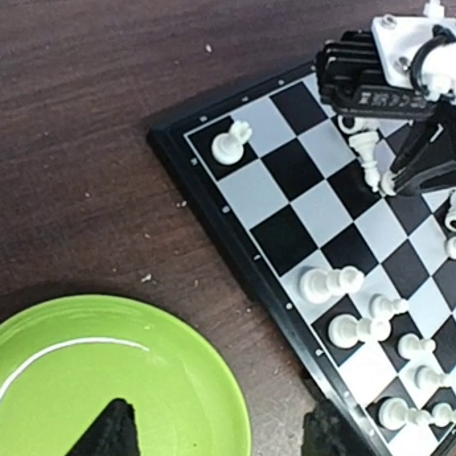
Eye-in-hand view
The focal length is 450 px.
Is the board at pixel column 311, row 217 positioned to the left or right of the gripper in this frame? Use a full sentence.
=> In this image, the board sits on the gripper's right.
After going 410 millimetres forward, am I still short of the board?
=> no
